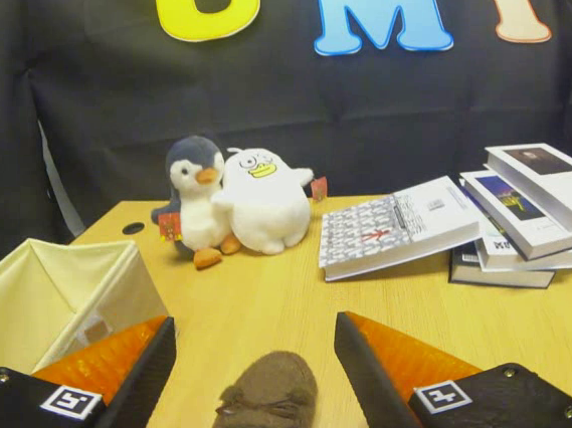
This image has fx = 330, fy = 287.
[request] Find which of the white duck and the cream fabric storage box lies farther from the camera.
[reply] the white duck
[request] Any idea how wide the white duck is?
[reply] approx. 6.3 inches
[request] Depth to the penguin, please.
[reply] approx. 21.6 inches
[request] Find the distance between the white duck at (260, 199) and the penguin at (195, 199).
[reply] approx. 4.3 inches
